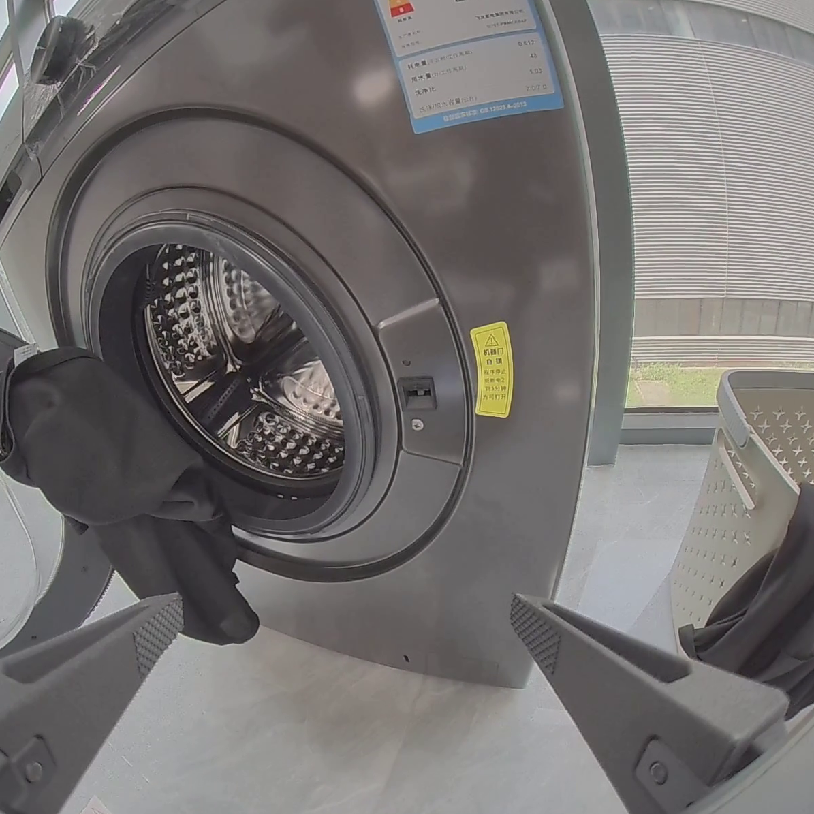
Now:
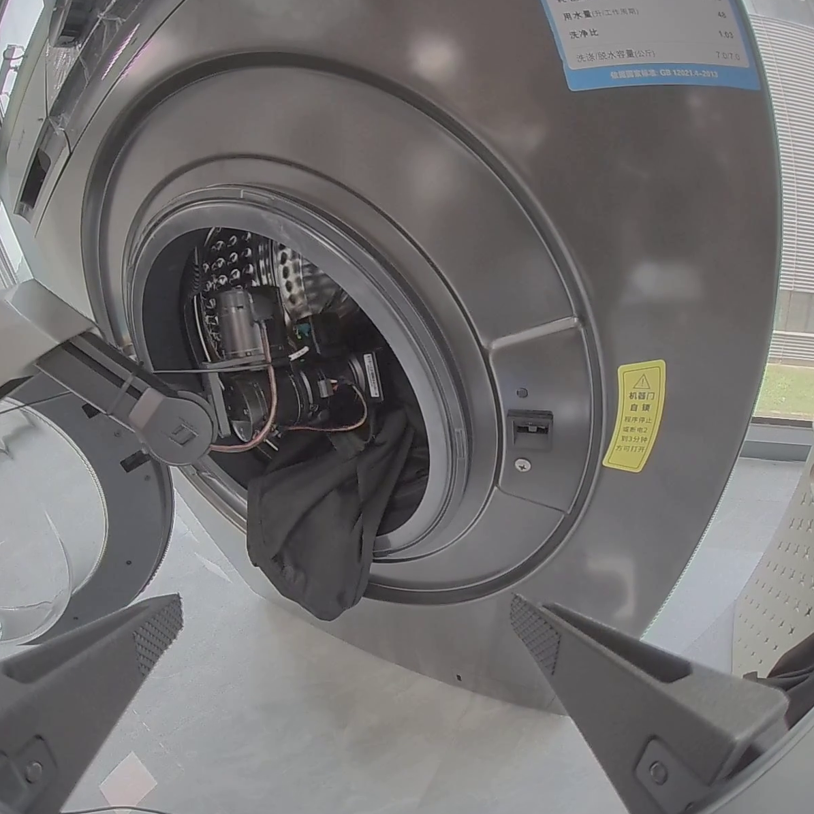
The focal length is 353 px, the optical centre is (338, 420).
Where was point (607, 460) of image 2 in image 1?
[479, 409]
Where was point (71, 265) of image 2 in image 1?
[32, 279]
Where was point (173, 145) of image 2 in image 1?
[132, 175]
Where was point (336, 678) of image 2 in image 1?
[292, 675]
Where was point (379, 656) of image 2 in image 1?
[331, 649]
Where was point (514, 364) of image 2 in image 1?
[398, 341]
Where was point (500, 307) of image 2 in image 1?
[382, 296]
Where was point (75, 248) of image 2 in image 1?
[38, 262]
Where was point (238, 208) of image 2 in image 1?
[184, 227]
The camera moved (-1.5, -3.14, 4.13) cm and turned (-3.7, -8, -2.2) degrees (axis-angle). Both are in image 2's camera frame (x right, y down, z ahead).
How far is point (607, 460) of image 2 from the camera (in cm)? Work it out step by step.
Match in image 1: (479, 409)
Lens distortion: too large to triangulate
Estimated depth ≈ 13.4 cm
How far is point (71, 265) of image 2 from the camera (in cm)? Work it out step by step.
Match in image 1: (32, 279)
Lens distortion: too large to triangulate
Estimated depth ≈ 29.1 cm
